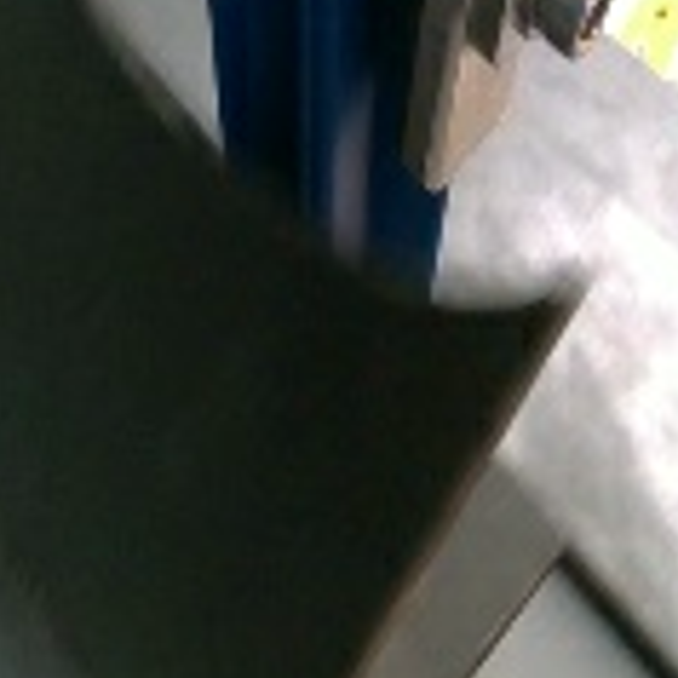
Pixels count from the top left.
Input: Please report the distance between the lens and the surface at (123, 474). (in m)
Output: About 0.131 m
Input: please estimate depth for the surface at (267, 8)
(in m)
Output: About 0.126 m
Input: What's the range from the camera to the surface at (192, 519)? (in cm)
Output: About 12.5 cm
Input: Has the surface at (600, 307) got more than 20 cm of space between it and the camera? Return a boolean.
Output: True
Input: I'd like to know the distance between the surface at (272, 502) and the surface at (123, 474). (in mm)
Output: About 26 mm
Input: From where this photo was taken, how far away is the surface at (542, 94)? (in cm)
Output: About 43.0 cm
